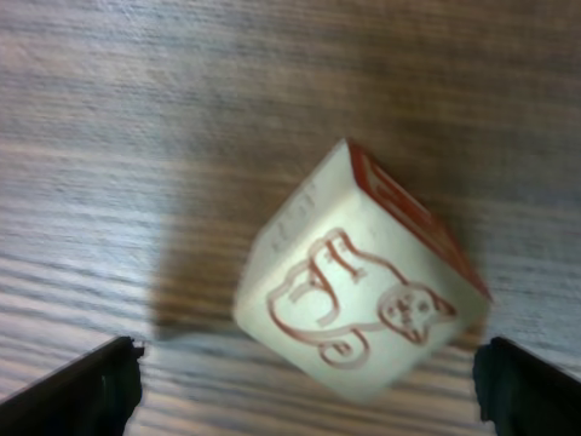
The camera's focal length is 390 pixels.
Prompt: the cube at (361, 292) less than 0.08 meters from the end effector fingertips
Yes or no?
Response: Yes

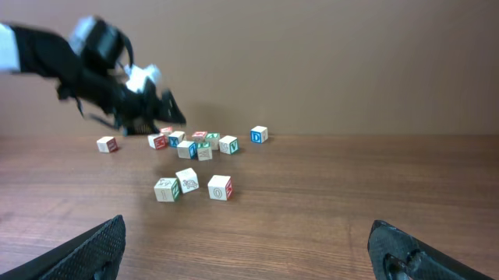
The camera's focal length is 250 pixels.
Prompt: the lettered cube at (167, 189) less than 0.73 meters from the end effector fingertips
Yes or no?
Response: Yes

